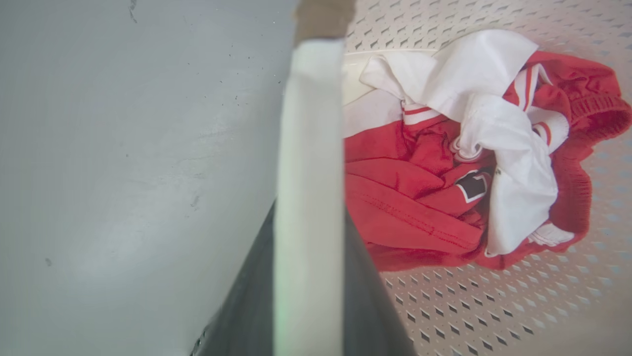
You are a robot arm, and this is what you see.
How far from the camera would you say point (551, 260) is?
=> ~9.4 in.
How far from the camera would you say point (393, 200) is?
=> ~8.0 in.
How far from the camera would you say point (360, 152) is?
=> ~8.6 in.
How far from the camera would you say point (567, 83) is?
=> ~8.1 in.
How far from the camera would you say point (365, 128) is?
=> ~8.6 in.
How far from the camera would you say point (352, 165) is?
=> ~8.4 in.
